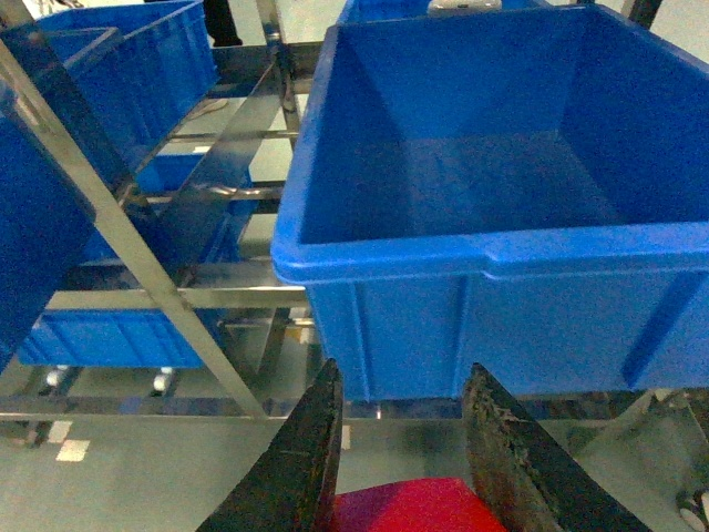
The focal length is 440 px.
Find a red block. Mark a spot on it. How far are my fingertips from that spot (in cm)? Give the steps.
Where the fingertips would meet: at (398, 377), depth ≈ 10.1 cm
Red block: at (413, 507), depth ≈ 8.4 cm
Ahead = object depth − fingertip depth = 8.4 − 10.1 = -1.7 cm
Right of the fingertips ≈ 0.1 cm
Down from the fingertips ≈ 2.1 cm
Total distance = √(ahead² + right² + down²) = √((-1.7)² + 0.1² + 2.1²) = 2.7 cm
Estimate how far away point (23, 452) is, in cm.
107.5
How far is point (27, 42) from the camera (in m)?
0.311
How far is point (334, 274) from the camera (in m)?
0.237
